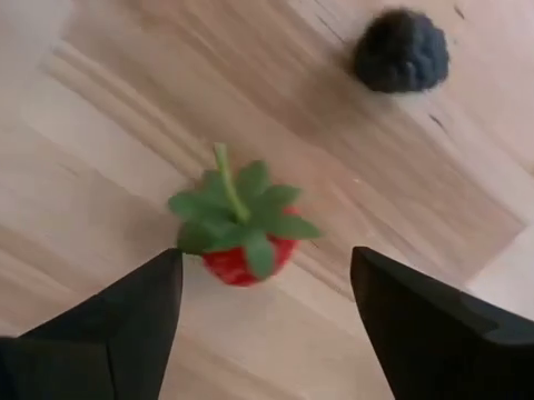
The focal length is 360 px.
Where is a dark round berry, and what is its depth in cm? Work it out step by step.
Location: (403, 52)
Opposite edges: (353, 51), (447, 51)
Apparent size = 447 - 353 = 94 px
True size ≈ 2.5 cm
Depth = focal length * true size / apparent size = 360 * 2.5 / 94 = 9.6 cm
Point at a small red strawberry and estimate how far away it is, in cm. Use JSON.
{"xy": [239, 227], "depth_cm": 11.9}
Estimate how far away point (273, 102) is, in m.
0.12
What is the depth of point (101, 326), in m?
0.06
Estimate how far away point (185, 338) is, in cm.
14.3
